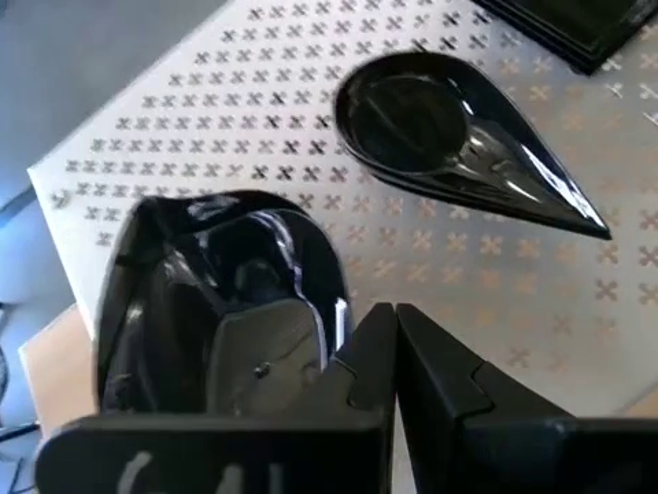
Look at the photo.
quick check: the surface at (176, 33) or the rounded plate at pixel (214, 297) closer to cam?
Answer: The rounded plate at pixel (214, 297) is nearer.
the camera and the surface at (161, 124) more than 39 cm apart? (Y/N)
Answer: N
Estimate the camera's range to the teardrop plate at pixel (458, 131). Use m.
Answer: It's about 0.138 m away.
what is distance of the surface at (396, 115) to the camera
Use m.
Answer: 0.146 m, roughly.
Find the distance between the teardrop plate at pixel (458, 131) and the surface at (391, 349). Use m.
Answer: I get 0.086 m.
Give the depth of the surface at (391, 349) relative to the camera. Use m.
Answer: Depth: 0.080 m.
